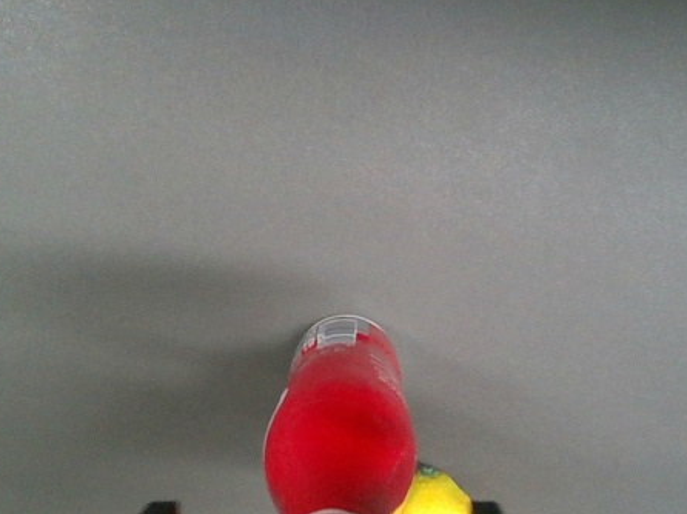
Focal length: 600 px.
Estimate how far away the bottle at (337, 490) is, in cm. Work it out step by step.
True size: about 3.8 cm
Edge pixels: (270, 490), (407, 490)
Apparent size = 407 - 270 = 137 px
Depth = focal length * true size / apparent size = 600 * 3.8 / 137 = 16.6 cm
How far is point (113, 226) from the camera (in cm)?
27.8
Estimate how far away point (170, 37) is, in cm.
26.0
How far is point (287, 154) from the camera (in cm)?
27.2
